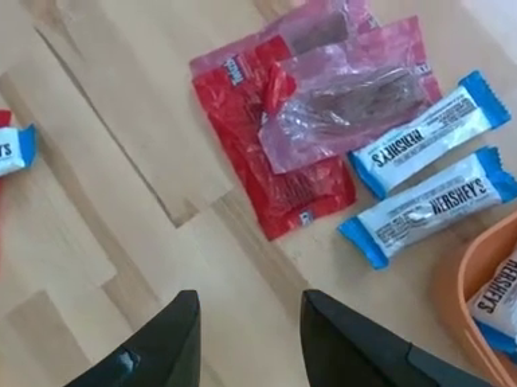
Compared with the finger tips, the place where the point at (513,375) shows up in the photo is lower.
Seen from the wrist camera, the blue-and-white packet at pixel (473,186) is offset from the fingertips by 12.6 cm to the right.
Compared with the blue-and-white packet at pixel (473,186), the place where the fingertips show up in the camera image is lower.
